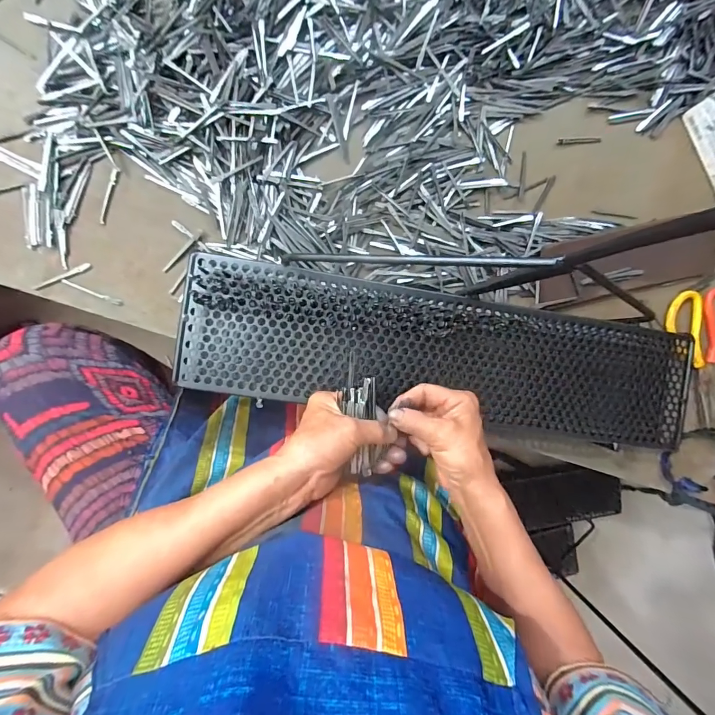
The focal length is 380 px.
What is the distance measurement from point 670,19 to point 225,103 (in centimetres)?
60.4

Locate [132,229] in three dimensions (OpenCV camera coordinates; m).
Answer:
(-0.268, -0.152, 0.449)

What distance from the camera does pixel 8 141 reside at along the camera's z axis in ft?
1.404

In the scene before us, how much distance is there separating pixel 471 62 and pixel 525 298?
30.6 centimetres

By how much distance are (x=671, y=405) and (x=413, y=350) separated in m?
0.335

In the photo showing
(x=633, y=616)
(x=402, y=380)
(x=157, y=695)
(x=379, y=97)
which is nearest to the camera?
(x=157, y=695)

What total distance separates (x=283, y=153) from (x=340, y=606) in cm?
46.2

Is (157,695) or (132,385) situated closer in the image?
(157,695)

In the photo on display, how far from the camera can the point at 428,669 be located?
20.7 cm

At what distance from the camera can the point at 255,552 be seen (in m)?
0.280

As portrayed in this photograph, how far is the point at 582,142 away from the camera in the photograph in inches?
20.09

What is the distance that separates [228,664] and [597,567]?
1295mm

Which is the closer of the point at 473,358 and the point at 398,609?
the point at 398,609

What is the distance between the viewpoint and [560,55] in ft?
1.609

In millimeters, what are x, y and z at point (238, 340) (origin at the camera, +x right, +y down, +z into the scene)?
(-127, -18, 403)

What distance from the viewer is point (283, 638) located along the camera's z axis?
20.3 cm

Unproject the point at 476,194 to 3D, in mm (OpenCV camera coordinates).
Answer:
(155, -214, 493)

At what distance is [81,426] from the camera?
0.407m

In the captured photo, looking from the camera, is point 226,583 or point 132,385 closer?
point 226,583

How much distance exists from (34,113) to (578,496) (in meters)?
1.307

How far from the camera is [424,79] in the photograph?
0.472 metres

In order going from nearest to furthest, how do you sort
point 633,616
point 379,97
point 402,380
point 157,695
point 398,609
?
point 157,695, point 398,609, point 402,380, point 379,97, point 633,616

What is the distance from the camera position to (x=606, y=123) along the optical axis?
0.529 m
